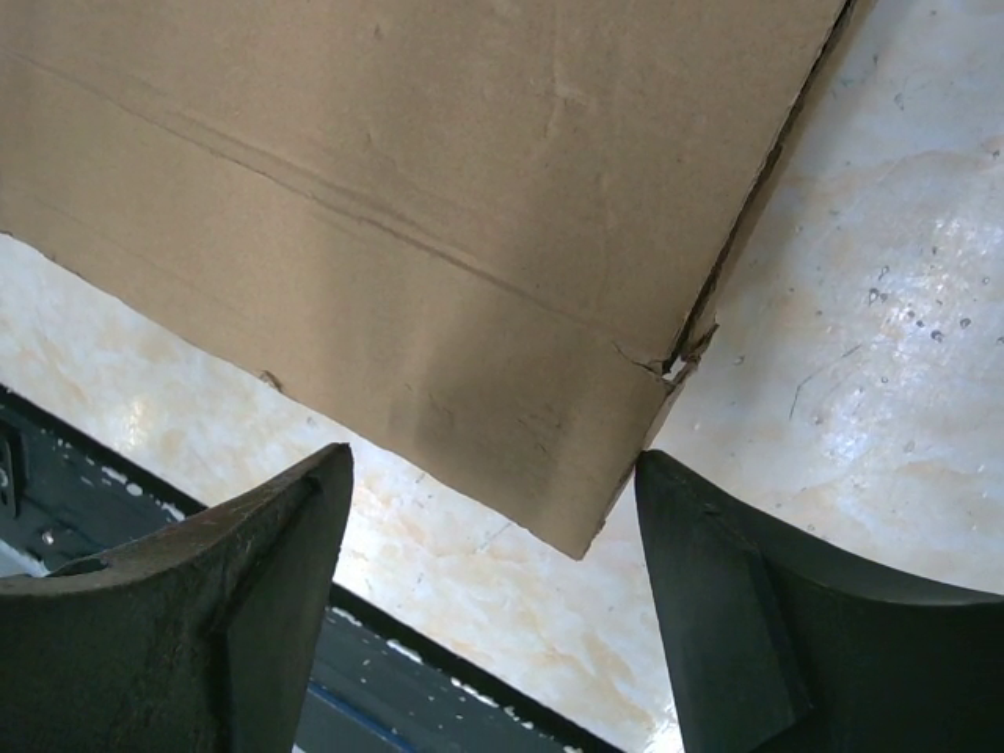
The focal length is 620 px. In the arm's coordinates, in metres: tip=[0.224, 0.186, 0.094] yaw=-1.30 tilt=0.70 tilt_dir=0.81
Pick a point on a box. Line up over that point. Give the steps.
Box: pixel (451, 215)
Spot straight below the gripper: (491, 460)
Offset right in the picture ~ -0.010 m
Offset up in the picture ~ 0.059 m
Picture right, in the arm's axes = (cos(yaw), sin(yaw)) = (cos(-1.30), sin(-1.30)) = (0.267, -0.964)
Picture up, in the arm's axes = (-sin(yaw), cos(yaw)) = (0.964, 0.267)
Move = offset right * picture right + offset up * picture up = -0.010 * (0.267, -0.964) + 0.059 * (0.964, 0.267) = (0.054, 0.025) m
New position = tip + move = (0.224, 0.186) + (0.054, 0.025) = (0.278, 0.211) m
Length of the move = sqrt(0.054**2 + 0.025**2) = 0.060 m
Already lined up (within 0.02 m)? 0.060 >= 0.02, so no
